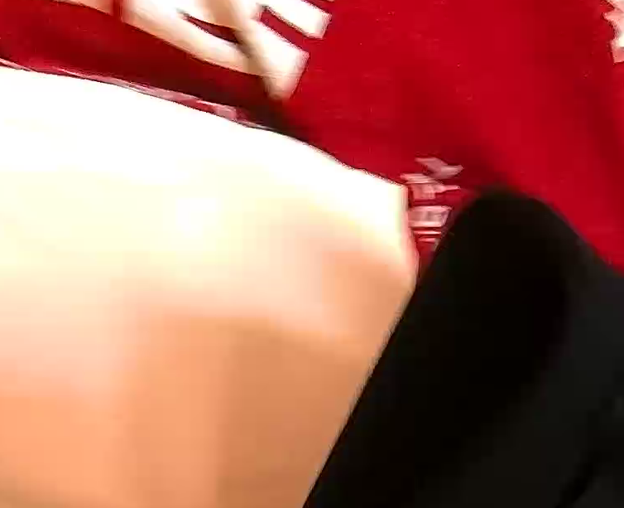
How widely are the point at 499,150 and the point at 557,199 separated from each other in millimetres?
92

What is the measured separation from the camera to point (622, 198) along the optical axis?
1.621ft

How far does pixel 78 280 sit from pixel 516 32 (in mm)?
423

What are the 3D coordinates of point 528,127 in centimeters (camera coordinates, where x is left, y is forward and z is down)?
(-20.6, 45.5, -13.2)

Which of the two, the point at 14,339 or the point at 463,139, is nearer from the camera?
the point at 14,339

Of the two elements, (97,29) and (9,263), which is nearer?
(9,263)

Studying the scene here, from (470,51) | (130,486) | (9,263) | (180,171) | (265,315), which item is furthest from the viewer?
(470,51)

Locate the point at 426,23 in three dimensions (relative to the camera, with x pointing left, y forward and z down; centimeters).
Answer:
(-9.7, 40.0, -20.2)

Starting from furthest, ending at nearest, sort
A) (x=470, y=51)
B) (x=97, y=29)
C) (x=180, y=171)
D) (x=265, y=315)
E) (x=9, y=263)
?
(x=470, y=51)
(x=97, y=29)
(x=180, y=171)
(x=265, y=315)
(x=9, y=263)

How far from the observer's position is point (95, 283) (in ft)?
0.651

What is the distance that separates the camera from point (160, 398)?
177 millimetres

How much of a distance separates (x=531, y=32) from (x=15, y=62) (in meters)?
0.443

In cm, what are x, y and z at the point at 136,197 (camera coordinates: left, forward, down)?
(8.8, 24.9, -3.2)

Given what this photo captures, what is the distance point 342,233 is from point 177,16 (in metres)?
0.205

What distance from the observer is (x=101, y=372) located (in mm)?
172

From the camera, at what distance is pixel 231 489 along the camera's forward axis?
166 mm

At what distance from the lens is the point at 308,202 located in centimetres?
32.8

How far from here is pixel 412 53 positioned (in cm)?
40.6

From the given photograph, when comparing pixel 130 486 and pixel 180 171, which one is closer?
pixel 130 486

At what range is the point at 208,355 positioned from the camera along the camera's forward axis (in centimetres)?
20.2

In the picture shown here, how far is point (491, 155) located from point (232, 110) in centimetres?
23.9

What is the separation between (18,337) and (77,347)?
0.023 m

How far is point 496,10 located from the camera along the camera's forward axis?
1.340ft
